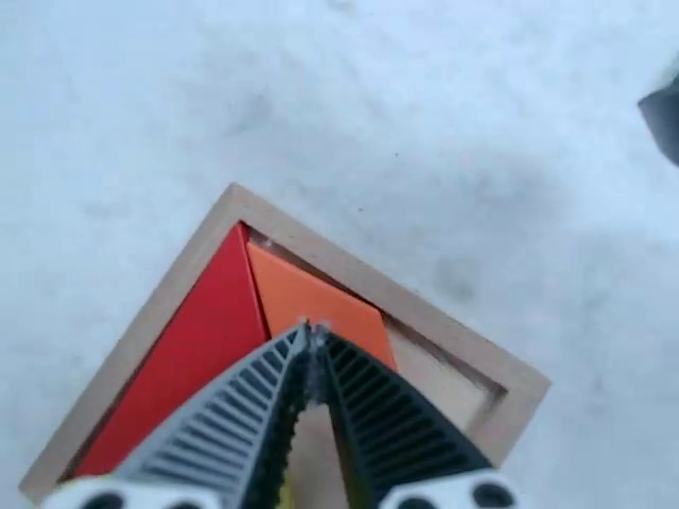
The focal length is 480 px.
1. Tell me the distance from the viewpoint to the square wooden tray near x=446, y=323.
around 142 millimeters
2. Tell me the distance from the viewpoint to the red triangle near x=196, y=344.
around 142 millimeters
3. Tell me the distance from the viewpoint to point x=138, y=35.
around 156 millimeters
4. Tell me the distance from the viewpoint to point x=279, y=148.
around 150 millimeters
